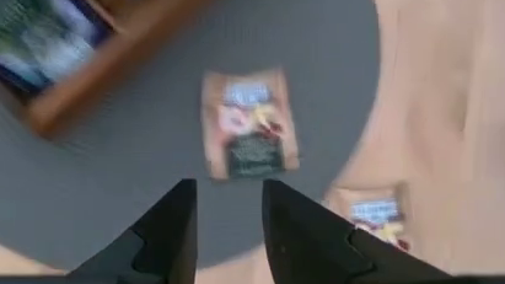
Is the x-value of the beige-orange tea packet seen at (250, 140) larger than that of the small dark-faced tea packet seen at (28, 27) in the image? yes
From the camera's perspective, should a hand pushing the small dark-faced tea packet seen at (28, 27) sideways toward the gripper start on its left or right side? left
